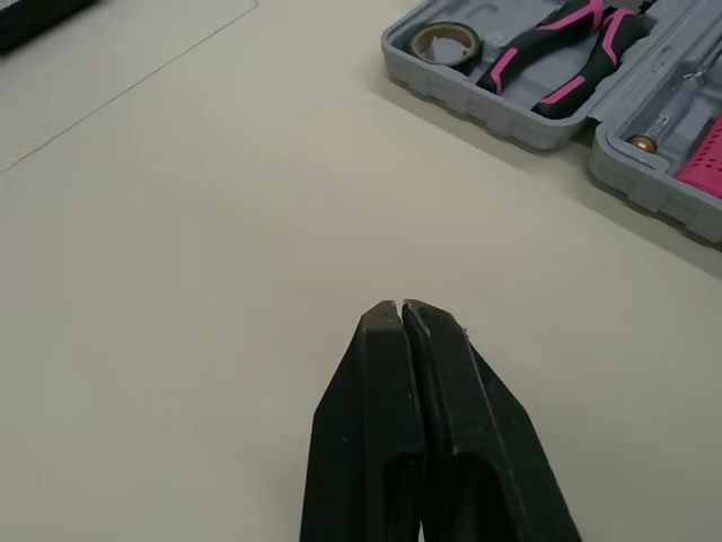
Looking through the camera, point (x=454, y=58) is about 10 in away.
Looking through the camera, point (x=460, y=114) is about 9 in away.
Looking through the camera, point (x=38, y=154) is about 10 in away.
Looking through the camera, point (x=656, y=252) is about 7 in away.
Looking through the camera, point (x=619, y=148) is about 7 in away.
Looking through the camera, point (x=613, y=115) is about 8 in away.
